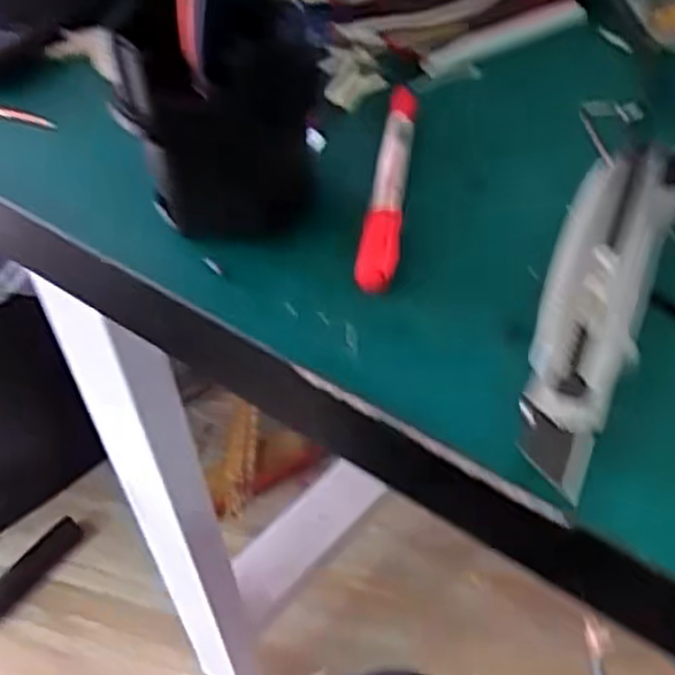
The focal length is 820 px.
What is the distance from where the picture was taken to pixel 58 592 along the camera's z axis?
1.141 m

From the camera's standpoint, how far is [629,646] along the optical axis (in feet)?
3.112

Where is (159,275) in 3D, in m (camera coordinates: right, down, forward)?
(-0.066, -0.022, 0.316)

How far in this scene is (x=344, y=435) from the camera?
28.9cm

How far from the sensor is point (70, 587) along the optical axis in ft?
3.774

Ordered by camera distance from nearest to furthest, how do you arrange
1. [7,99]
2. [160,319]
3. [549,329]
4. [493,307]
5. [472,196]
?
[549,329], [493,307], [160,319], [472,196], [7,99]

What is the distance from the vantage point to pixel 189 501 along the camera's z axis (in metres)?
0.669

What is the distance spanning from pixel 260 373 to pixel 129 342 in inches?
12.65

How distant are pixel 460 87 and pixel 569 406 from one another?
229 millimetres

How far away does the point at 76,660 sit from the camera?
1.073 metres

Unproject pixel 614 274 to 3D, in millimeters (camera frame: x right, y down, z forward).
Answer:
(94, -21, 275)

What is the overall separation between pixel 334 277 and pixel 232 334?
43mm

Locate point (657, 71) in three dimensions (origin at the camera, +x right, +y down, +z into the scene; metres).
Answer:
(0.163, -0.135, 0.425)

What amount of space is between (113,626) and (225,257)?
0.919 metres

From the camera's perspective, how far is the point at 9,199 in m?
0.361

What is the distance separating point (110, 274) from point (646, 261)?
0.203 meters

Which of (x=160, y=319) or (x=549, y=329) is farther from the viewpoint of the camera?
(x=160, y=319)

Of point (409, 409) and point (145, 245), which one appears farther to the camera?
point (145, 245)

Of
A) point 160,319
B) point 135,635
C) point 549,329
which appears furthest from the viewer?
point 135,635

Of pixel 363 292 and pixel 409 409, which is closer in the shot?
pixel 409 409

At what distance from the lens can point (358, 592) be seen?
1.134 meters

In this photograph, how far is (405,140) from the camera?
1.187ft

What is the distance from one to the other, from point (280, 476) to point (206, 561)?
531mm
